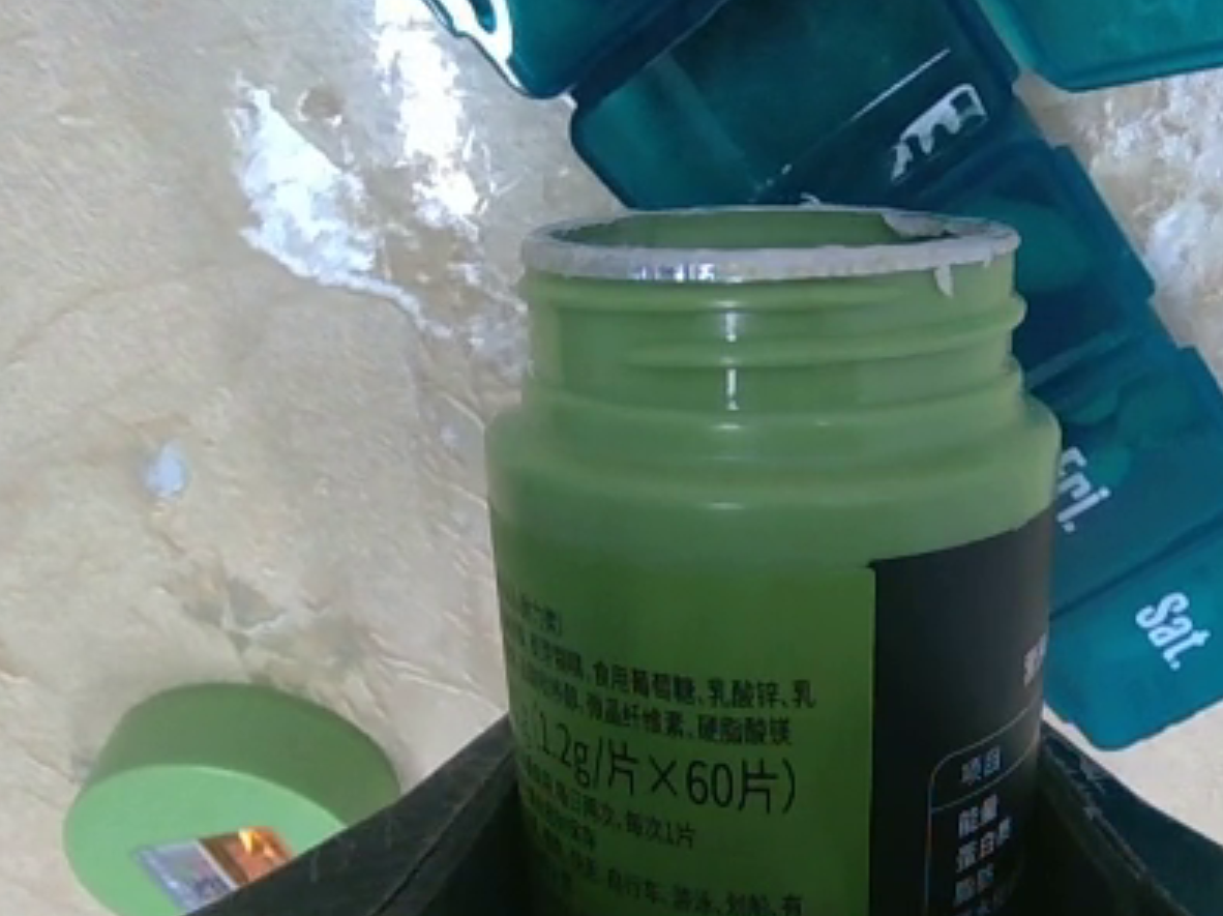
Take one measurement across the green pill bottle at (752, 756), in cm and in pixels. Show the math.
Real size ≈ 4.4 cm
Endpoints: (519, 756), (1035, 756)
Size in pixels = 1035 - 519 = 516 px
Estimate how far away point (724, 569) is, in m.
0.09
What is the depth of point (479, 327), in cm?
15.7
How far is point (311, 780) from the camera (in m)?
0.19
